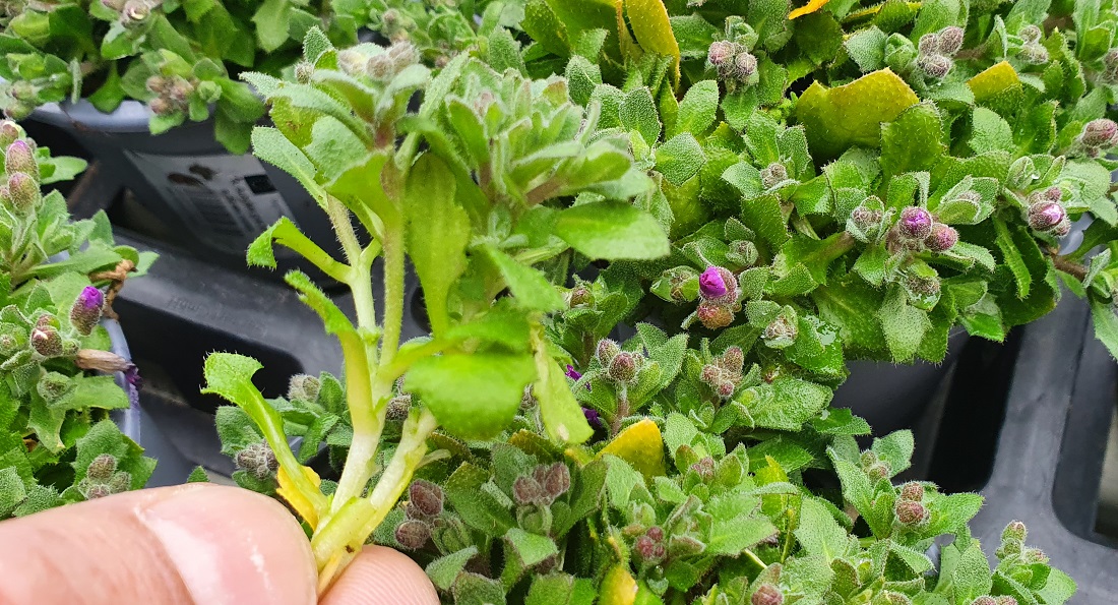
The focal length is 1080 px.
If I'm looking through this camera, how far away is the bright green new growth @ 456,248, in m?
0.140
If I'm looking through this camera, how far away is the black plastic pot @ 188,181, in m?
0.316
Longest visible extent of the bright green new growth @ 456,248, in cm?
7.2
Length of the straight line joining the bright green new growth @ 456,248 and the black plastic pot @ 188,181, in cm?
20.2
